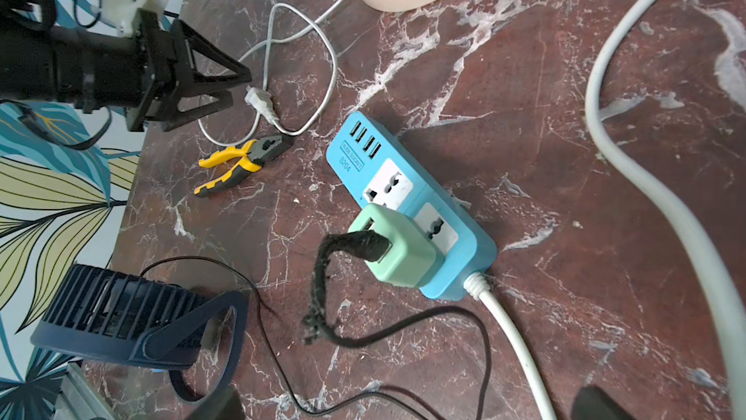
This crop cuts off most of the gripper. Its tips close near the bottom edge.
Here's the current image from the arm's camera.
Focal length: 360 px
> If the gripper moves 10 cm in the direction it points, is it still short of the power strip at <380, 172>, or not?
Yes
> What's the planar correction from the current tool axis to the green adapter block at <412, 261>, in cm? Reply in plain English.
The sideways and vertical offset from the gripper's axis to the green adapter block at <412, 261> is 0.2 cm right and 2.8 cm down.
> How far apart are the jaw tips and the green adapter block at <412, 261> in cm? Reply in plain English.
The fingertips are 10.3 cm from the green adapter block at <412, 261>.
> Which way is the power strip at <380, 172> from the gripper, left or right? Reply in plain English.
It's left for the power strip at <380, 172>.
